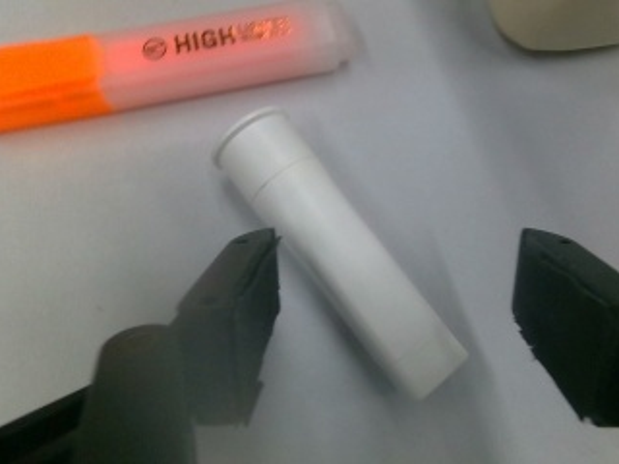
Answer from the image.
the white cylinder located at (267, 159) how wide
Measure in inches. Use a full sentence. The true width of the white cylinder located at (267, 159) is 0.8 in.
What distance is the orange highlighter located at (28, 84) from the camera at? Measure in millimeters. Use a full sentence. In this image, the depth of the orange highlighter located at (28, 84) is roughly 121 mm.
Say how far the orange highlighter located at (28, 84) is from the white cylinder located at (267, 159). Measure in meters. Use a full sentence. Between the orange highlighter located at (28, 84) and the white cylinder located at (267, 159), the distance is 0.076 m.
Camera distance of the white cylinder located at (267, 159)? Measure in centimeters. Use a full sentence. Looking through the camera, the white cylinder located at (267, 159) is about 11.3 cm away.
